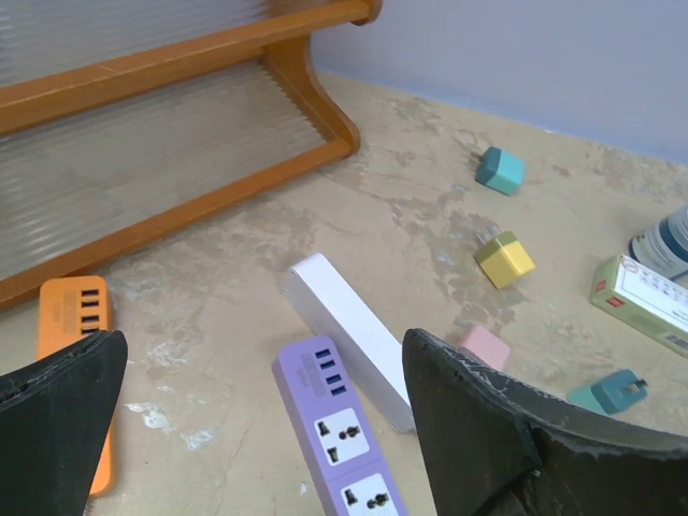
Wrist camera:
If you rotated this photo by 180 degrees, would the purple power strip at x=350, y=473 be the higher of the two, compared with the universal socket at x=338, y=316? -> Yes.
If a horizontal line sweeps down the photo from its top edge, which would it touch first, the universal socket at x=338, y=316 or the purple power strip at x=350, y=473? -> The universal socket.
